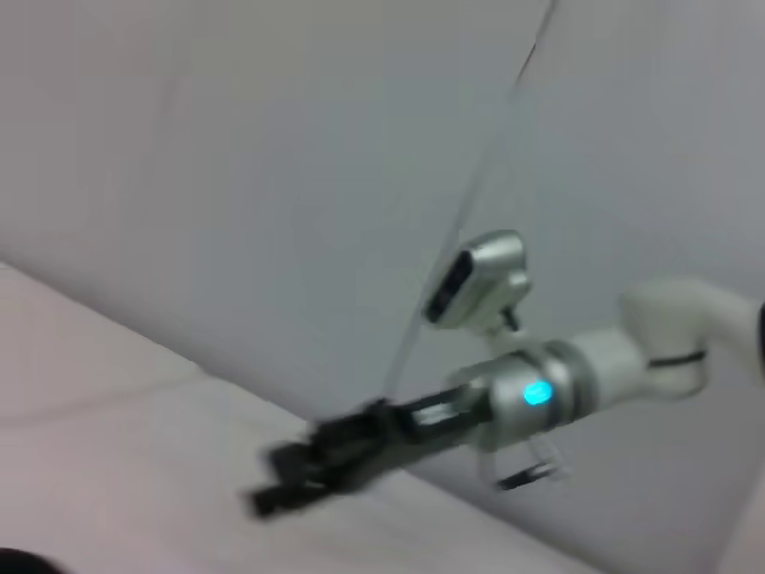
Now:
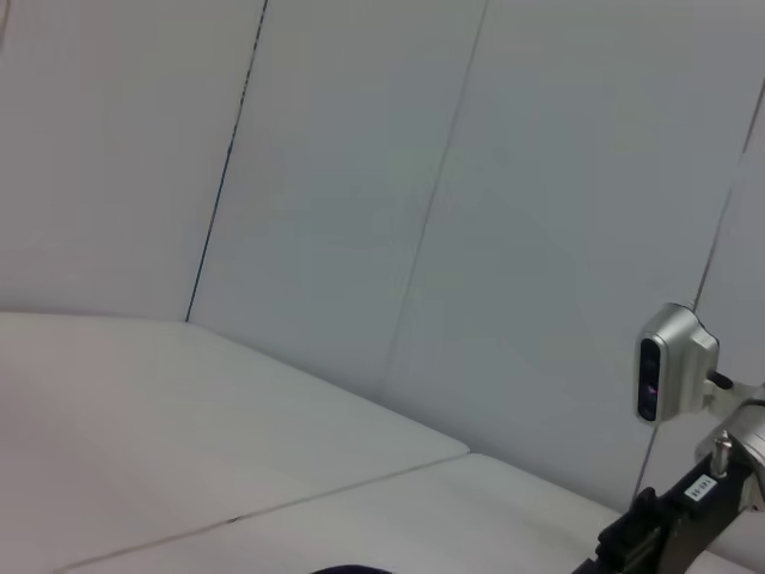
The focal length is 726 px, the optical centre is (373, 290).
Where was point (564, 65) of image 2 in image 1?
out of view
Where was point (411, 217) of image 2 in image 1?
[149, 80]
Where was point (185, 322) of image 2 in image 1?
out of view
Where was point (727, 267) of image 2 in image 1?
[486, 196]
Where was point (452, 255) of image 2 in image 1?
[195, 136]
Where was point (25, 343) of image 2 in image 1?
out of view
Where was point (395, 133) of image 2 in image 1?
out of view
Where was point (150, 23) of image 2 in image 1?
out of view
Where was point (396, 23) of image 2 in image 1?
out of view
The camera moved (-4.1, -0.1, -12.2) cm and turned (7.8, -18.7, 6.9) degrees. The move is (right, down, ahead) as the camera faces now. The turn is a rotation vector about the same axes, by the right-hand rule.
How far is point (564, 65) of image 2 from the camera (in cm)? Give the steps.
Same point in image 1: out of view, so can't triangulate
Estimated depth ~ 88.9 cm
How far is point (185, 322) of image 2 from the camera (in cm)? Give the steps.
Same point in image 1: out of view, so can't triangulate
Estimated depth ~ 117.2 cm
